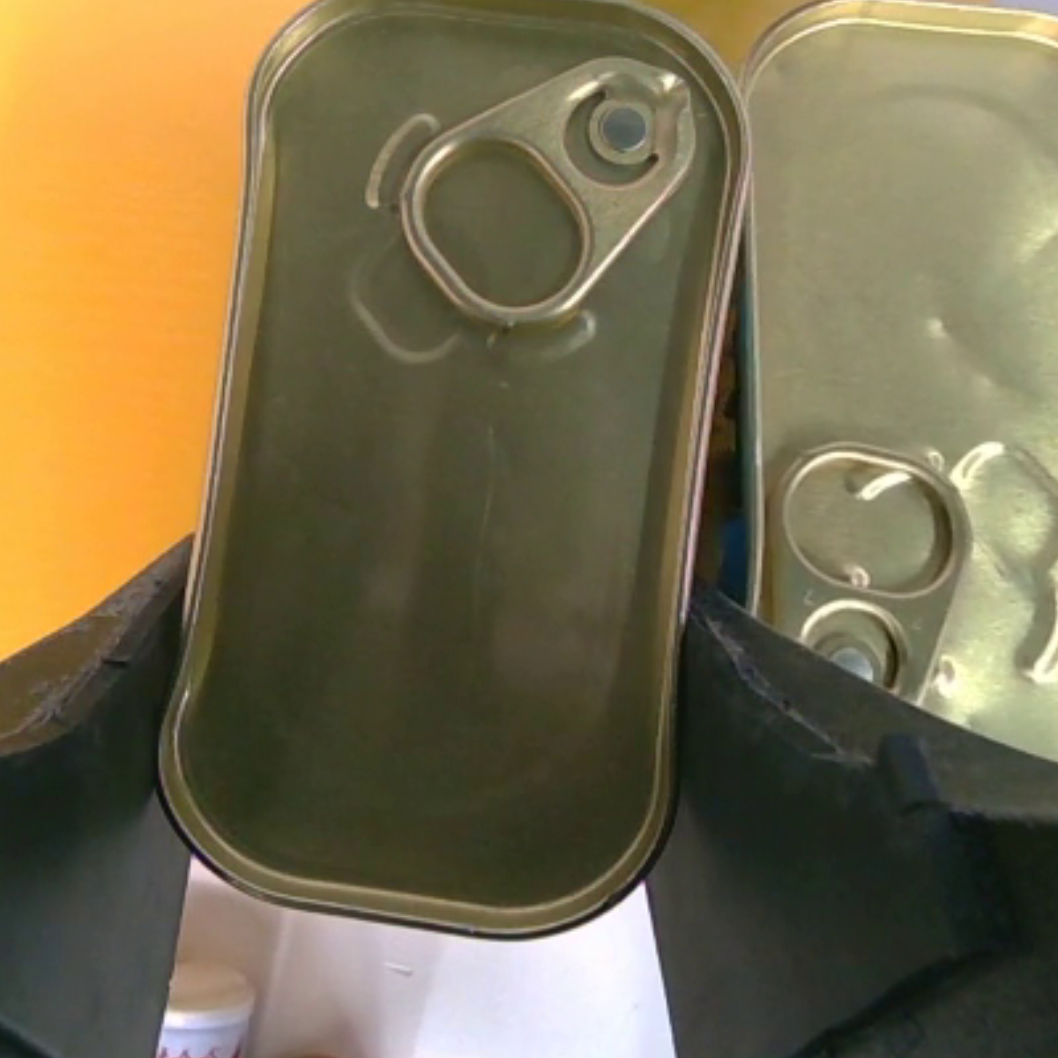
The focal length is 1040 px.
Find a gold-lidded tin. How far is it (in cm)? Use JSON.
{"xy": [427, 699], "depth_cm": 10.9}
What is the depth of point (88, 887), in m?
0.086
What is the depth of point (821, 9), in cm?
13.5
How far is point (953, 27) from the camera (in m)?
0.138
